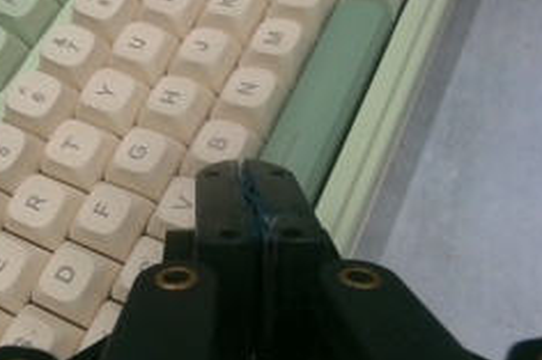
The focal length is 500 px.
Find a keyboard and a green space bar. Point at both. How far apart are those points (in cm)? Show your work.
Keyboard: at (134, 69), depth: about 14.6 cm
Green space bar: at (315, 118), depth: about 12.9 cm
Offset across the image: about 5.3 cm
Depth offset = 14.6 - 12.9 = 1.7 cm
Straight-line distance = sqrt(offset across the image^2 + depth offset^2) = sqrt(5.3^2 + 1.7^2) = 5.6 cm
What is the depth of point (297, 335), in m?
0.087
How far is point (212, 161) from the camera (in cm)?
12.9
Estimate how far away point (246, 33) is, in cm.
14.8
